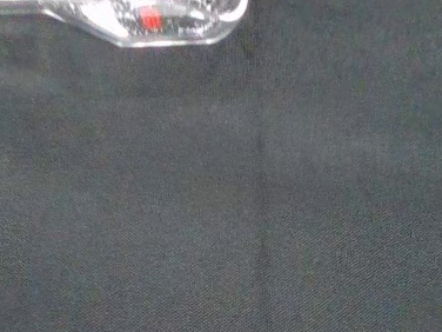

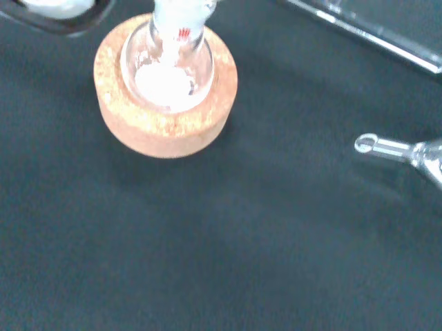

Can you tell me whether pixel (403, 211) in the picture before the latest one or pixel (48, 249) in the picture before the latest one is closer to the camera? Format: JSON {"estimate": "pixel (48, 249) in the picture before the latest one"}
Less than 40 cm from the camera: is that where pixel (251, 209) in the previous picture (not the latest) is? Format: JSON {"estimate": true}
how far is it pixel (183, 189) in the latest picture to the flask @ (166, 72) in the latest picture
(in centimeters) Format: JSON {"estimate_cm": 6.6}
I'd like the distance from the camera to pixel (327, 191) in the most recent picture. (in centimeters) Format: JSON {"estimate_cm": 25.8}
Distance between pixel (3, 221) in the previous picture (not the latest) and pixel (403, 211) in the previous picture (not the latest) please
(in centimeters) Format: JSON {"estimate_cm": 13.9}
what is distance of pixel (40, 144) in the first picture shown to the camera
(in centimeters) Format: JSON {"estimate_cm": 23.2}
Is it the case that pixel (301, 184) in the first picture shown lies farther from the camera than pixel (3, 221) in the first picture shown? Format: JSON {"estimate": true}
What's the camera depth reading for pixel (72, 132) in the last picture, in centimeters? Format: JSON {"estimate_cm": 23.9}
